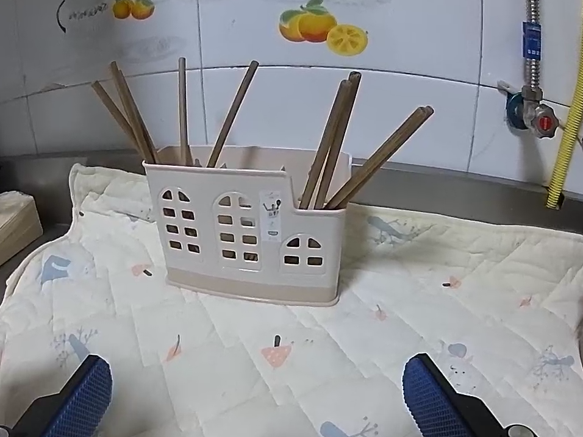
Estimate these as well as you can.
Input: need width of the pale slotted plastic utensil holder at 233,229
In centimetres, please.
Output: 18.6 cm.
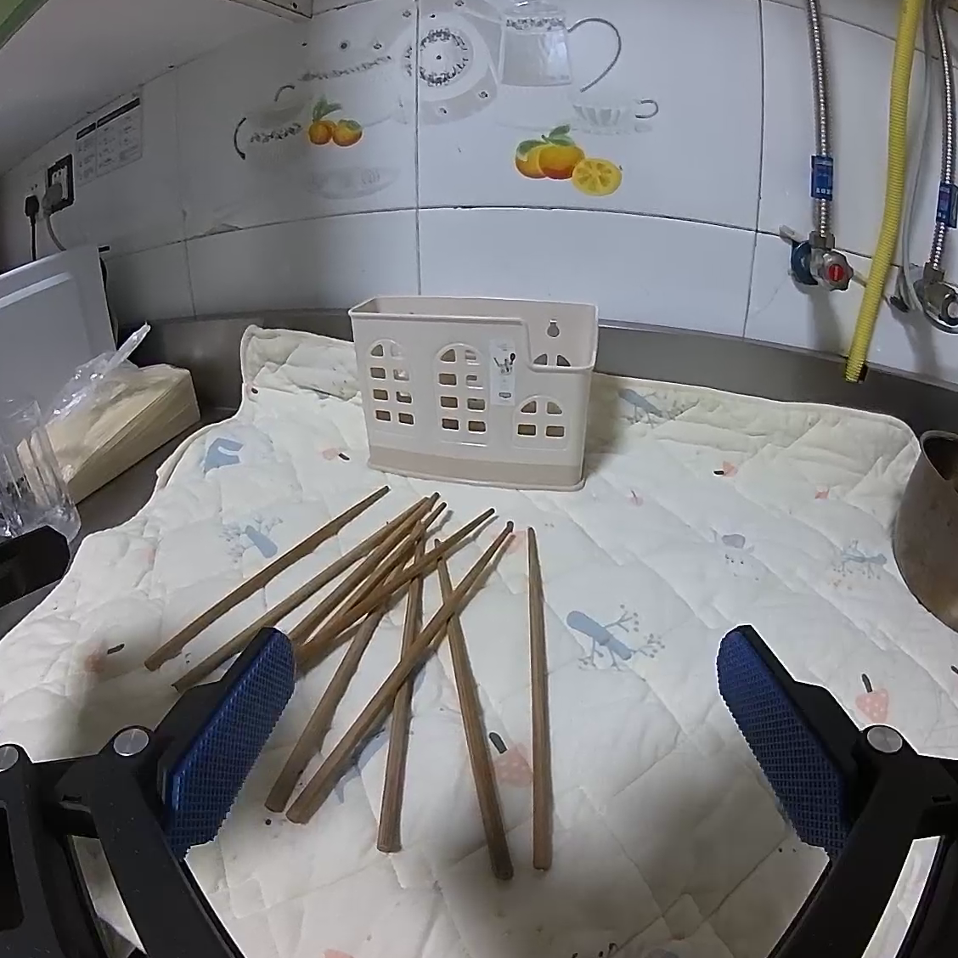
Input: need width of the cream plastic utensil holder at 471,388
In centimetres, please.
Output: 18.6 cm.
